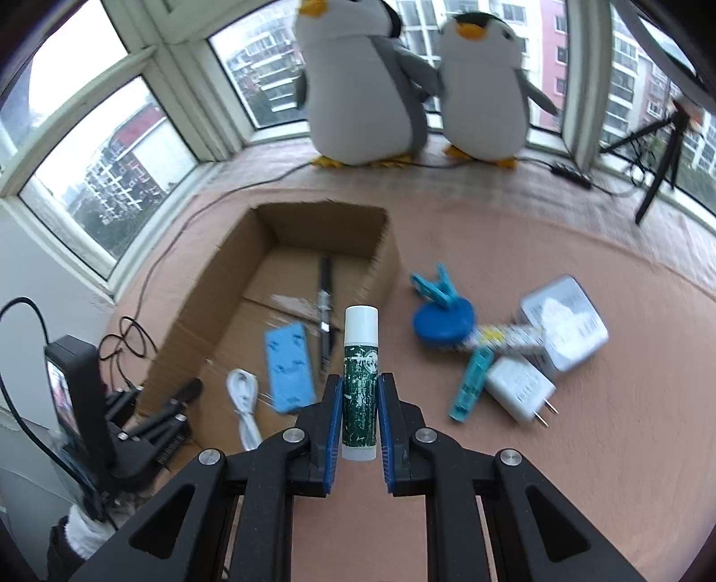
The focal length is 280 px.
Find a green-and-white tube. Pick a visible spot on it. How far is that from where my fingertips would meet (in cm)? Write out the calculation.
Where the fingertips would meet: pixel (361, 386), depth ≈ 12.9 cm
Green-and-white tube: pixel (360, 380), depth ≈ 11.4 cm
Forward = object depth - fingertip depth = 11.4 - 12.9 = -1.5 cm
Right of the fingertips ≈ -0.1 cm
Down from the fingertips ≈ -0.7 cm
Straight-line distance = sqrt(forward^2 + right^2 + down^2) = sqrt((-1.5)^2 + (-0.1)^2 + (-0.7)^2) = 1.7 cm
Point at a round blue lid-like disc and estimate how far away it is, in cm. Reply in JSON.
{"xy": [443, 322], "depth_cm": 20.4}
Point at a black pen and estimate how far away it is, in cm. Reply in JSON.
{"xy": [324, 313], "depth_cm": 23.6}
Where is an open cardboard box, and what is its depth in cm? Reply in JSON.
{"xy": [197, 313], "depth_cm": 24.3}
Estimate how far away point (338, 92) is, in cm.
26.9
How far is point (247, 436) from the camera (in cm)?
19.8
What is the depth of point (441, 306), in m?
0.215
